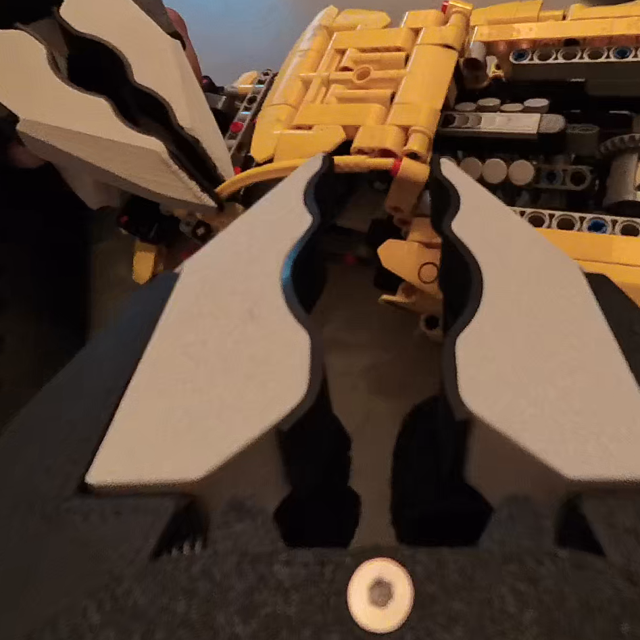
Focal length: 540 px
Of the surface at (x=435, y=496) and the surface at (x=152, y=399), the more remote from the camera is the surface at (x=435, y=496).
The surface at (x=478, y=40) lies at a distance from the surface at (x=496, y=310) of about 128 mm.
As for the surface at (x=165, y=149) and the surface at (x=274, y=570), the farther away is the surface at (x=165, y=149).
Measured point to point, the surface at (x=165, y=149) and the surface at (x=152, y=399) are 117 mm apart.
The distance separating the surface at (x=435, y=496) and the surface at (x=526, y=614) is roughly 125 mm.
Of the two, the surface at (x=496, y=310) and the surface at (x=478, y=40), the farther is the surface at (x=478, y=40).
